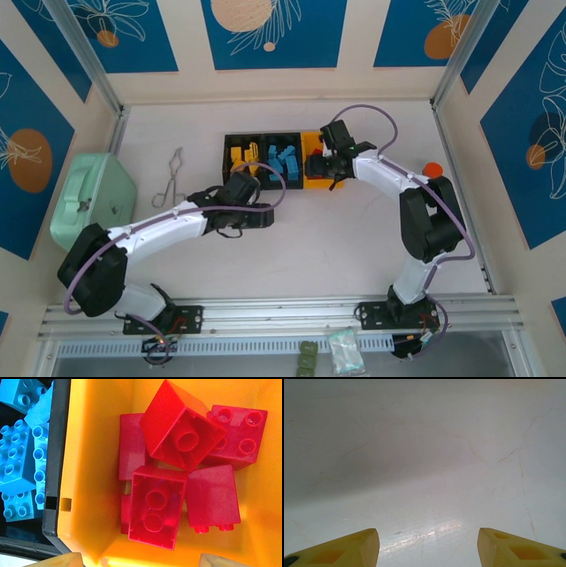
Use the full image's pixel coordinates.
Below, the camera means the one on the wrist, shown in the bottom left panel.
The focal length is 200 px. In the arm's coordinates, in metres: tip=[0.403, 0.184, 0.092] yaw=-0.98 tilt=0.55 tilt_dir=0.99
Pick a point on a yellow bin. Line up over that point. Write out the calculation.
Yellow bin: at (94, 472)
Going straight down, the gripper lands at: (155, 542)
Offset right in the image ~ -0.028 m
Offset up in the image ~ 0.046 m
Image right, in the arm's axes = (cos(yaw), sin(yaw)) = (cos(-0.98), sin(-0.98)) = (0.557, -0.830)
Image up, in the arm's axes = (-sin(yaw), cos(yaw)) = (0.830, 0.557)
Move = offset right * image right + offset up * image up = -0.028 * (0.557, -0.830) + 0.046 * (0.830, 0.557) = (0.023, 0.049) m
Target = tip + move = (0.403, 0.184) + (0.023, 0.049) = (0.426, 0.233) m
Length of the move = sqrt(0.023**2 + 0.049**2) = 0.054 m
Lined up already (within 0.02 m)? 0.054 >= 0.02, so no
